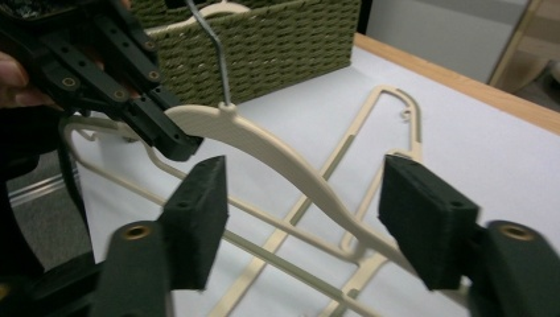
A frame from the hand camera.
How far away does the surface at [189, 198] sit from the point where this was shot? 78 mm
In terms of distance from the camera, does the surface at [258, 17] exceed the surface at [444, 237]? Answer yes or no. yes
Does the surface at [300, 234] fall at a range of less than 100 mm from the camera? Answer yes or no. no
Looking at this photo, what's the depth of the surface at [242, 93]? 409 mm
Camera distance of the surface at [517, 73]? 1366 mm
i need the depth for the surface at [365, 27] 1443 mm
